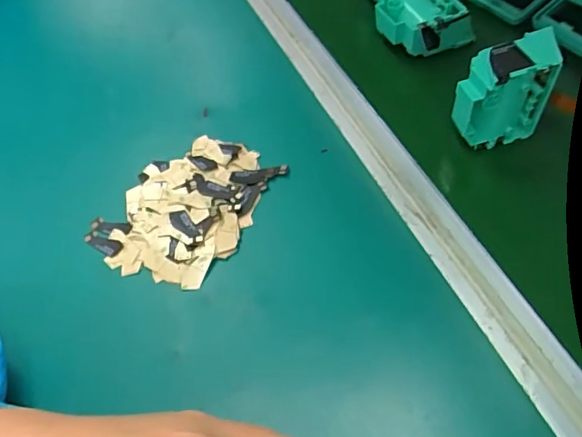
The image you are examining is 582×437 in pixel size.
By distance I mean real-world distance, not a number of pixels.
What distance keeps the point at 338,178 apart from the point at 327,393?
0.164m

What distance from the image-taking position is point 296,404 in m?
0.311

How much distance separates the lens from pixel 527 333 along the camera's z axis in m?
0.313

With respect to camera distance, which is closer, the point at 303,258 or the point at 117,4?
the point at 303,258

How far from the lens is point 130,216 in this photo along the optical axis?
0.393m

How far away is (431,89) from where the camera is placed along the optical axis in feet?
1.564

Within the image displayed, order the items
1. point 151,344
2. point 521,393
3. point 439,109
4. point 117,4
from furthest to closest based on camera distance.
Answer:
point 117,4, point 439,109, point 151,344, point 521,393

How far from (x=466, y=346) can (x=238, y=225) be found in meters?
0.178

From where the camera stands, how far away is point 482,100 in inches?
14.40

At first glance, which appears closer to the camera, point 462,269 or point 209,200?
point 462,269

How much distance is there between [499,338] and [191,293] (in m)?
0.203

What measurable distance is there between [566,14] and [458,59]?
0.121 metres

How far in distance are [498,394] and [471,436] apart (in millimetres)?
29

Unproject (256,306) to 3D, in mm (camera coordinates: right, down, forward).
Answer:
(-24, 60, 340)

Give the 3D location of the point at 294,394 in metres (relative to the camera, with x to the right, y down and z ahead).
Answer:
(0.002, 0.110, 0.314)

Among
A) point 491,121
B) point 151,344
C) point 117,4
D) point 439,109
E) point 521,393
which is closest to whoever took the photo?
point 521,393

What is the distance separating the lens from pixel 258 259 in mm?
363

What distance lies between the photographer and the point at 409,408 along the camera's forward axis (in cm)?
30.4

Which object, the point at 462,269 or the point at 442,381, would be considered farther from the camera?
the point at 462,269

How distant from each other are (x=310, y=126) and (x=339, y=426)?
0.794 feet

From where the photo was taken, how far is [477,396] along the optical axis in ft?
0.980

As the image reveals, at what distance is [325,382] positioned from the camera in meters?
0.316

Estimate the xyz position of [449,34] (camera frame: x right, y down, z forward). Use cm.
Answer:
(14.6, -16.9, 46.1)
